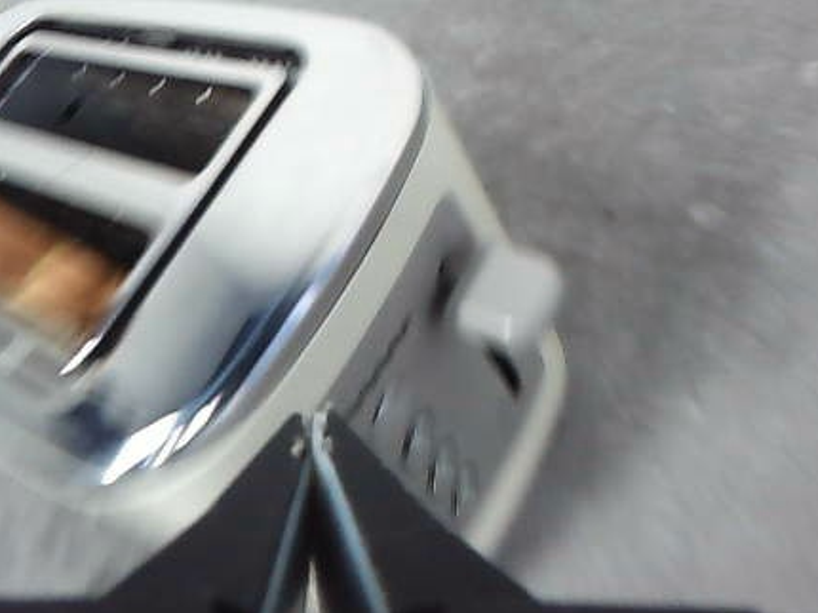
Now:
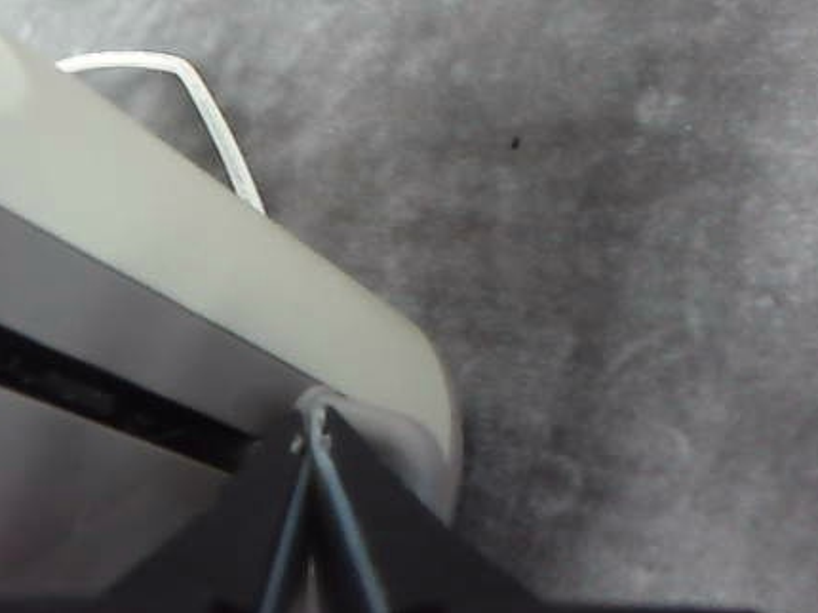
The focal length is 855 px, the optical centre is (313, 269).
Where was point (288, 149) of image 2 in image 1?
hidden
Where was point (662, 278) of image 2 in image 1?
[692, 314]
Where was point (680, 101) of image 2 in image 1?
[720, 213]
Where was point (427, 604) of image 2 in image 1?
on the gripper
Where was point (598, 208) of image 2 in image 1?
[658, 266]
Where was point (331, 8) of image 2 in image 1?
[480, 86]
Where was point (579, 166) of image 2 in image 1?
[650, 238]
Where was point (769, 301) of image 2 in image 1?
[752, 338]
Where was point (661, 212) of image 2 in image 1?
[697, 276]
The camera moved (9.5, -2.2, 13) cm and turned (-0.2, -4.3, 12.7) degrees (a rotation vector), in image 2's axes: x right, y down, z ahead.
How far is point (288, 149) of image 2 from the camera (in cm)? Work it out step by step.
Same point in image 1: hidden, so can't triangulate
Estimated depth ≈ 31.6 cm
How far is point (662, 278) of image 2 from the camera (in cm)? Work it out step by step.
Same point in image 1: (692, 314)
Lens distortion: small
Without the rotation = (692, 314) rotated by (0.2, 4.3, -12.7) degrees = (771, 218)
Shift in x = 771 - 662 = 109 px
Pixels from centre = 771 - 313 = 458 px
Depth = (focal length × move right - pixels from centre × move ahead) / shift = (855 × 9.5 - 458 × 13) / 109 = (8122.5 - 5954) / 109 = 2168.5 / 109 = 19.9 cm
